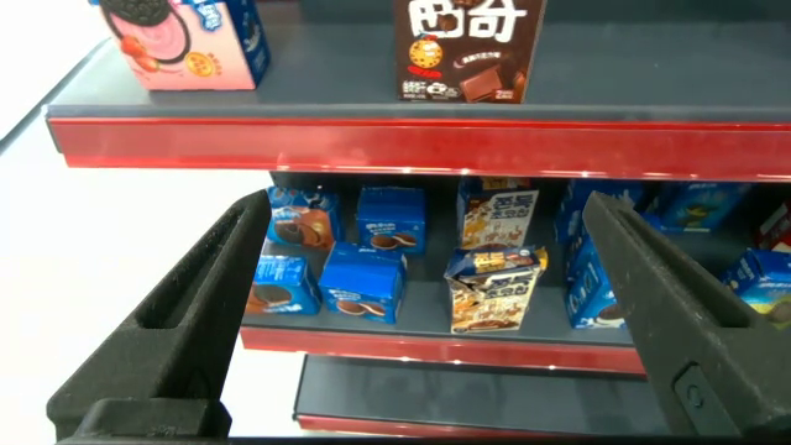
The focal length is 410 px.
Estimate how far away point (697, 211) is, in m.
0.602
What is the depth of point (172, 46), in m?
0.269
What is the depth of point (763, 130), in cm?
22.3
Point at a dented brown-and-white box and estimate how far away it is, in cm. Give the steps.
Position in the image: (496, 287)
Edge pixels: (449, 292), (533, 287)
Apparent size = sqrt((533 - 449)^2 + (292 - 287)^2) = 84 px
Physical size ≈ 10.7 cm
Distance = focal length * physical size / apparent size = 410 * 10.7 / 84 = 52.2 cm
